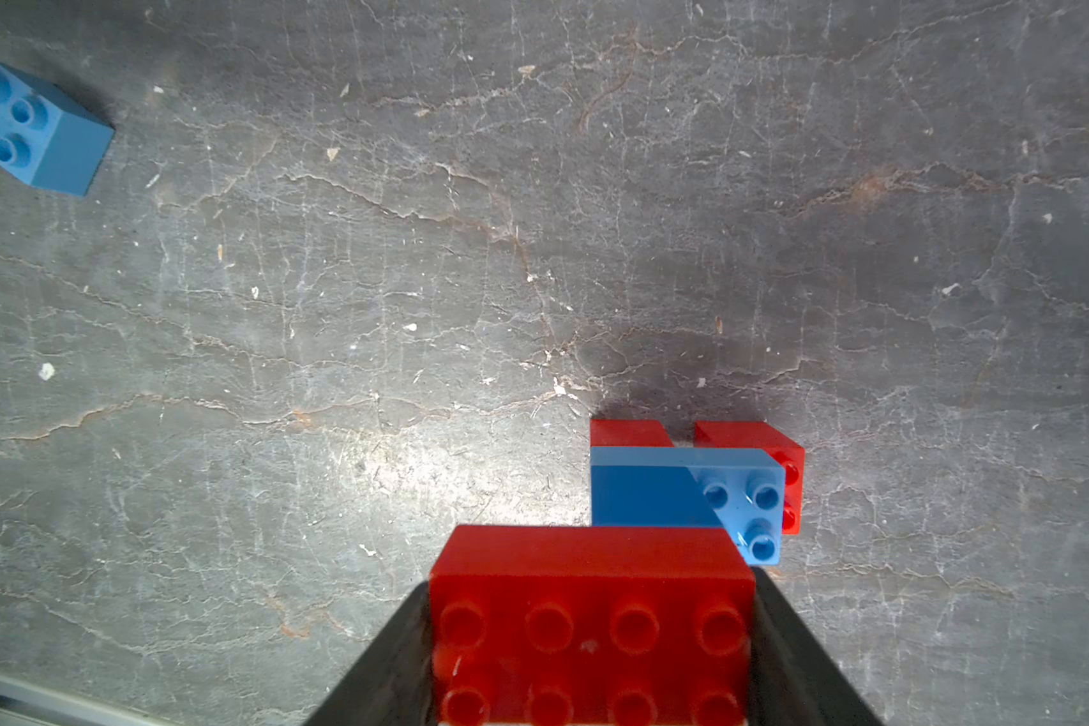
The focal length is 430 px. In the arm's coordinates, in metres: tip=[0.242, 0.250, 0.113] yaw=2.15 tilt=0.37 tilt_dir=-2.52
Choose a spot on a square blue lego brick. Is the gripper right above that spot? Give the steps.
Square blue lego brick: pixel (739, 477)
Spot straight below the gripper: (585, 616)
Gap right in the picture ≈ 0.051 m
Gap up in the picture ≈ 0.014 m
Picture right, in the arm's axes = (cos(yaw), sin(yaw)) = (cos(2.15), sin(2.15)) = (-0.547, 0.837)
Picture up, in the arm's axes = (-sin(yaw), cos(yaw)) = (-0.837, -0.547)
Move = gap right × picture right + gap up × picture up = 0.051 × (-0.547, 0.837) + 0.014 × (-0.837, -0.547) = (-0.040, 0.035) m
Target = tip + move = (0.242, 0.250) + (-0.040, 0.035) = (0.202, 0.285) m
Distance to move = √((-0.040)² + 0.035²) = 0.053 m
Lined up (within 0.02 m)? 0.053 ≥ 0.02, so no
